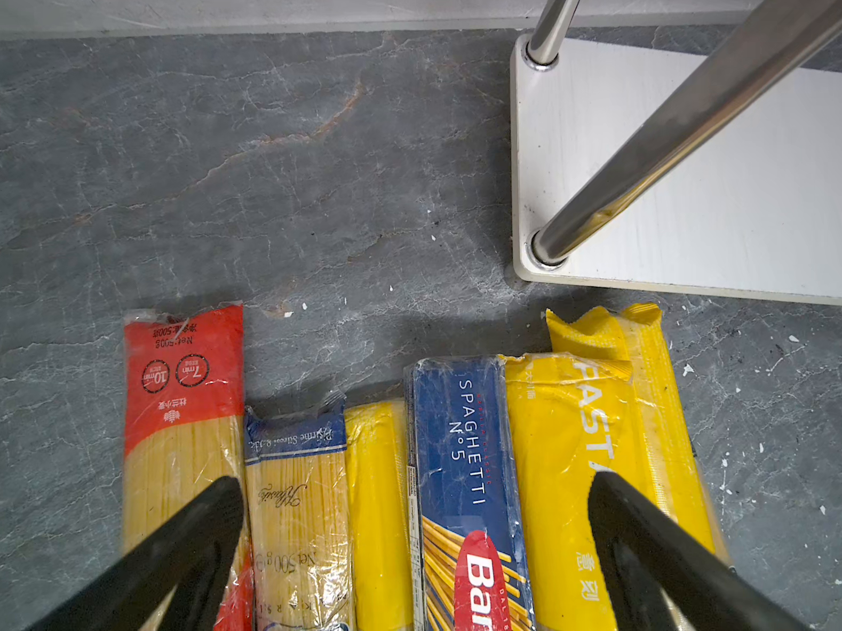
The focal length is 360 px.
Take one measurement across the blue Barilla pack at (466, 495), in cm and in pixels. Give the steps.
True size ≈ 6.9 cm
Edge pixels: (409, 499), (517, 492)
Size in the image = √((517 - 409)² + (499 - 492)²) = 108 px
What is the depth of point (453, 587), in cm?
20.1
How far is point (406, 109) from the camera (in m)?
0.350
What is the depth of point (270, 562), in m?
0.226
